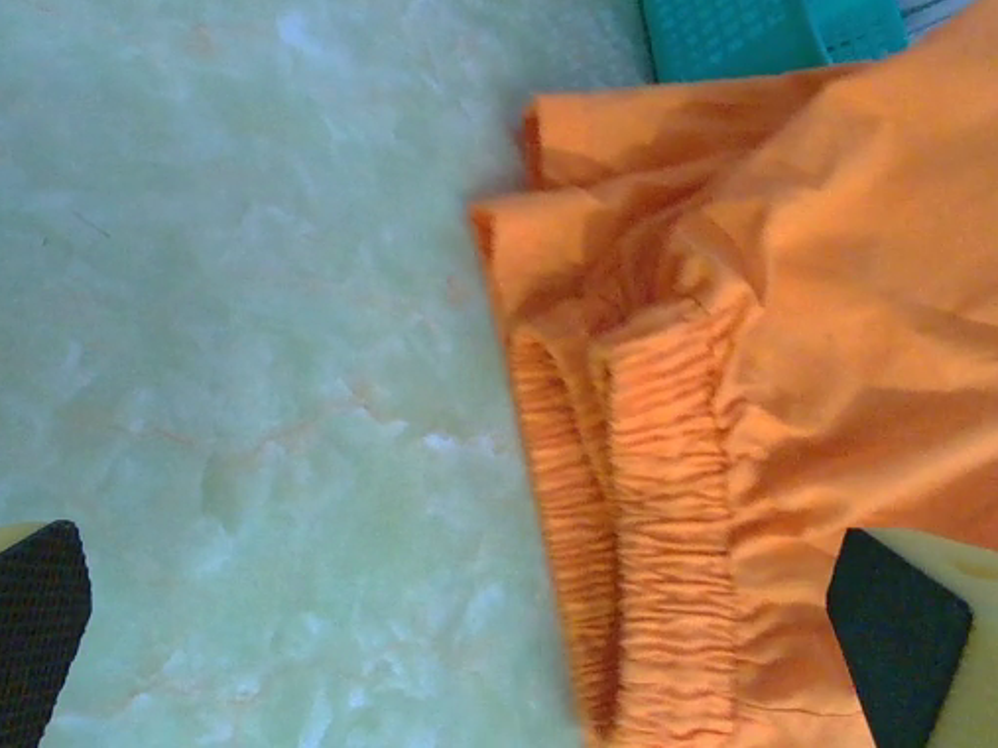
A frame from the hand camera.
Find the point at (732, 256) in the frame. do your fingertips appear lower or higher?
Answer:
lower
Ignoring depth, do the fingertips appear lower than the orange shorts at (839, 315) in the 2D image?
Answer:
yes
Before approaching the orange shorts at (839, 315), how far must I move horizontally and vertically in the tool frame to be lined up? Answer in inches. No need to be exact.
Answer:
right: 5 inches, down: 3 inches
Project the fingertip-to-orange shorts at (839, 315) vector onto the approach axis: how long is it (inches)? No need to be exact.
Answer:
~7 inches
